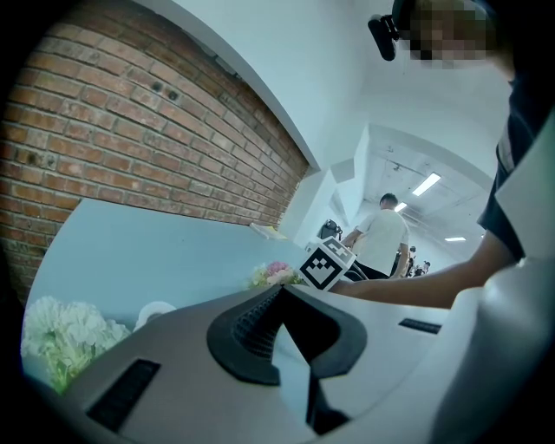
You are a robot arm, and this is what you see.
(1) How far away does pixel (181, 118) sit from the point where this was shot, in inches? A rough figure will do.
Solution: That's 14 inches.
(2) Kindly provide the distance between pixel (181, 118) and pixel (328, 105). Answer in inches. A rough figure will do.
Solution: I get 37 inches.
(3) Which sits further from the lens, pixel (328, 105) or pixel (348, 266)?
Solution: That's pixel (328, 105).
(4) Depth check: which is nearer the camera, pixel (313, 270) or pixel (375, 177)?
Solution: pixel (313, 270)
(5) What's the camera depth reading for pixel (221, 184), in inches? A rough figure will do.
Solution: Close to 25 inches.
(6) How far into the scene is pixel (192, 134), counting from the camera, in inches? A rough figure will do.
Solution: 16 inches, roughly.
